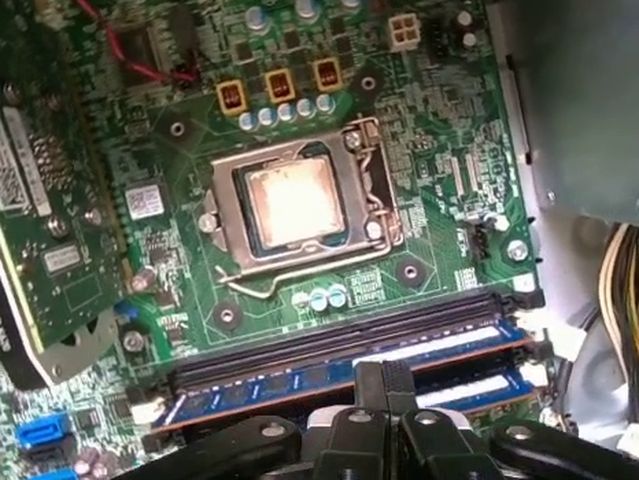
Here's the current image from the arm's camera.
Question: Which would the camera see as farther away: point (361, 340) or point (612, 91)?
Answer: point (361, 340)

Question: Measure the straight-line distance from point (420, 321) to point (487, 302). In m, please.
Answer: ~0.028 m

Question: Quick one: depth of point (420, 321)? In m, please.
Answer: ~0.212 m

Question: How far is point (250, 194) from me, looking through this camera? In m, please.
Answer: ~0.207 m

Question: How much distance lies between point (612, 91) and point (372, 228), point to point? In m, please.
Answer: ~0.096 m

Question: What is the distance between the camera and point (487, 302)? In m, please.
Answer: ~0.211 m

